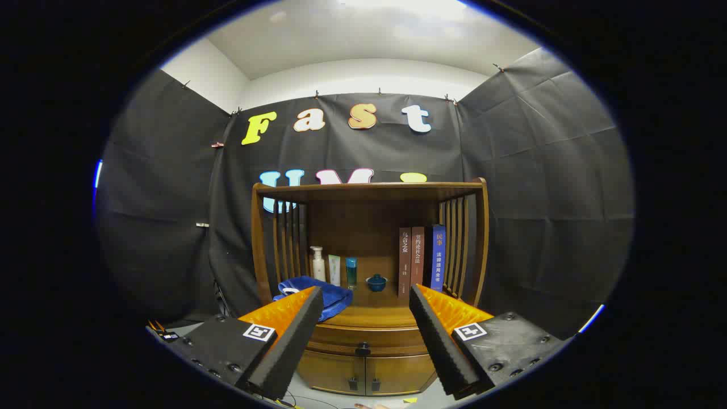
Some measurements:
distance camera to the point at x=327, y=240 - 749 mm
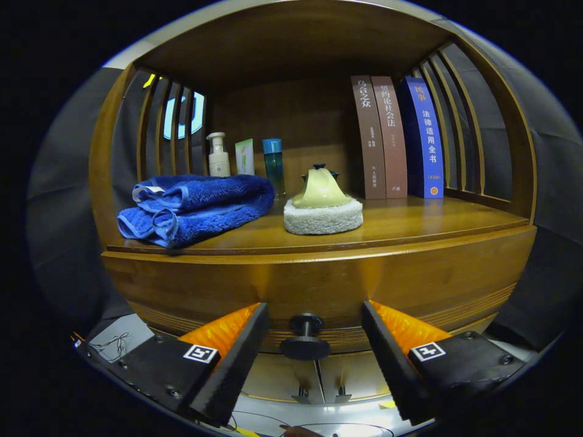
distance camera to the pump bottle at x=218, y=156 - 385 mm
